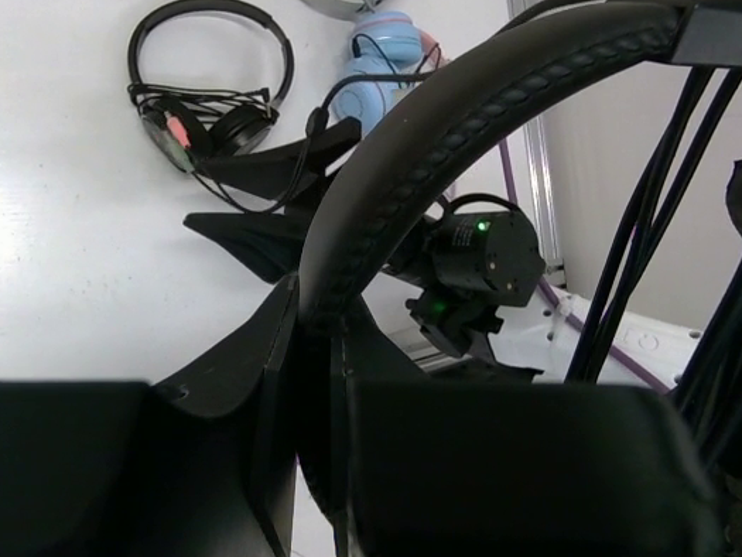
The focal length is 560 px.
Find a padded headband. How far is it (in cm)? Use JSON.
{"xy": [537, 62], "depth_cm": 9.1}
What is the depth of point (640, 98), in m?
0.758
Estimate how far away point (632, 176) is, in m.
0.778
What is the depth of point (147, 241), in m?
0.519
